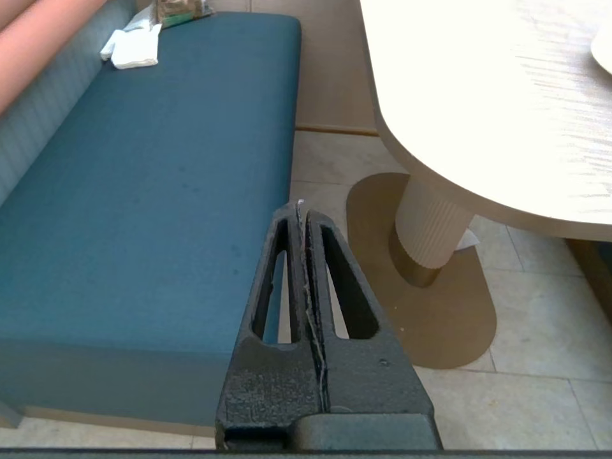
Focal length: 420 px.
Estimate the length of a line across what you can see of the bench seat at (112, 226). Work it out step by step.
True size ≈ 108.7 cm
Edge pixels: (51, 415), (177, 27)
Apparent size = √((177 - 51)² + (415 - 27)²) = 408 px
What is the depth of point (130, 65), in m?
1.120
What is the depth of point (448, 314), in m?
1.159
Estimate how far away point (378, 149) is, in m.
1.694
